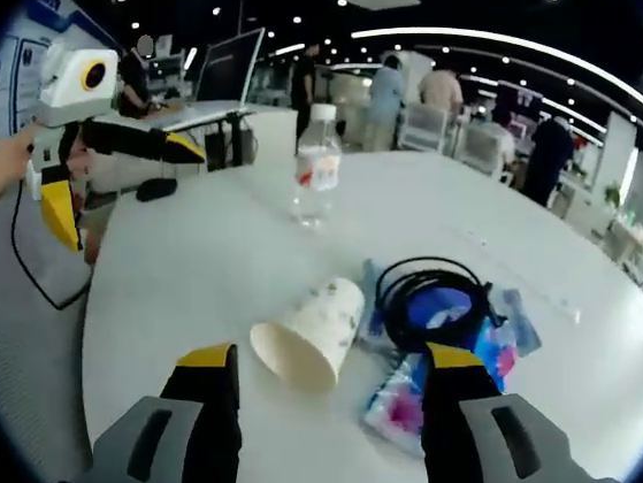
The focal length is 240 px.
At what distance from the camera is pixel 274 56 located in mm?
4098

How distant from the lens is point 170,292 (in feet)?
0.760

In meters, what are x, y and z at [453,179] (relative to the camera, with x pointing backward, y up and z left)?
(-0.653, 0.190, -0.404)

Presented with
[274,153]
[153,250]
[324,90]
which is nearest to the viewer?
[153,250]

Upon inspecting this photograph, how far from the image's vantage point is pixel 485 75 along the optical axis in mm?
3266

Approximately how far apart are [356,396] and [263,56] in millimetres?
5768

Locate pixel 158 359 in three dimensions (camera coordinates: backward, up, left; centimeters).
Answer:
(-16.4, -10.6, 14.8)

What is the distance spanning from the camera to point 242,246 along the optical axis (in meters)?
0.312

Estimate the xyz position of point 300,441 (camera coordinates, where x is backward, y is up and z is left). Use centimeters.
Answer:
(-13.0, -14.2, 1.6)

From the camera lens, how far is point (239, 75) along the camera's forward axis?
20.23 inches

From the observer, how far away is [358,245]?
33.2cm

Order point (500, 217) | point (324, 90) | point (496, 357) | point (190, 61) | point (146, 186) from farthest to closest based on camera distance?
point (324, 90) → point (190, 61) → point (500, 217) → point (146, 186) → point (496, 357)

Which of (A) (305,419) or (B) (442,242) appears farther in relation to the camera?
(B) (442,242)

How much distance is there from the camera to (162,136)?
17.7cm

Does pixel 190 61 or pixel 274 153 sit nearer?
pixel 274 153

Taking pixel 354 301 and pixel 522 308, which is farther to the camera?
pixel 522 308

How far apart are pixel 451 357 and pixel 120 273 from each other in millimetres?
358

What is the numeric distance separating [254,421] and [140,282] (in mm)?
213

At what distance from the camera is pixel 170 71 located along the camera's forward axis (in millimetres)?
2943

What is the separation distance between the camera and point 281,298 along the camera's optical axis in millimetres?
245

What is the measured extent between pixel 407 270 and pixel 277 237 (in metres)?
0.179

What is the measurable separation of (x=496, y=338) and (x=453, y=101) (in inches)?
112.82

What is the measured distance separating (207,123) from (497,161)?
2.257 metres
